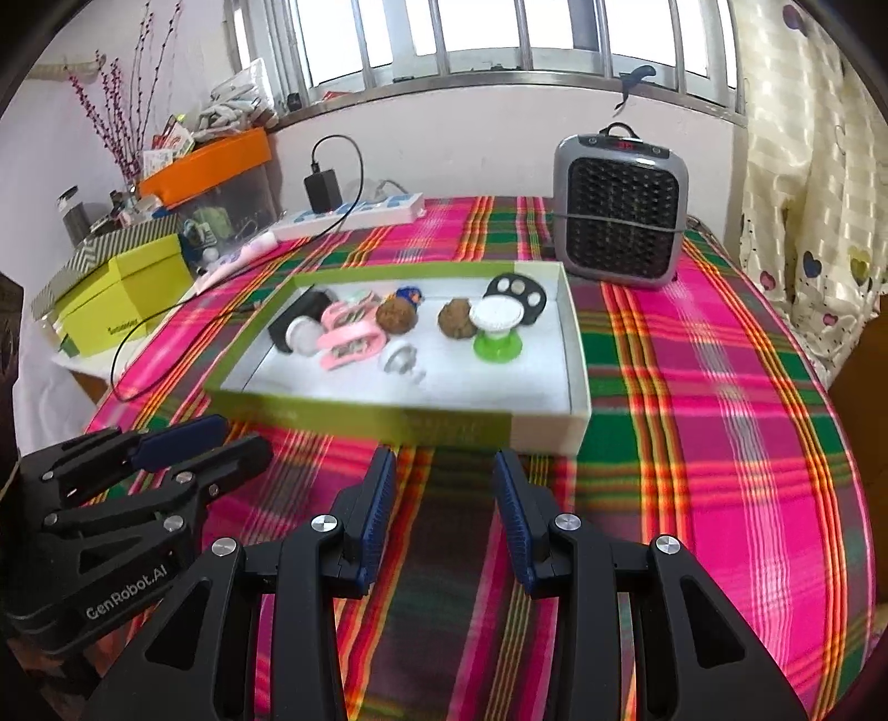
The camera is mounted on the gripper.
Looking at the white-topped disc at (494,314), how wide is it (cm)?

My estimate is 3.3 cm.

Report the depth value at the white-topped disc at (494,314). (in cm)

Depth: 20.8 cm.

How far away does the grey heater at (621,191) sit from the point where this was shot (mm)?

Around 212 mm.

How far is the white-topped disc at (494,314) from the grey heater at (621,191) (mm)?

roughly 150 mm

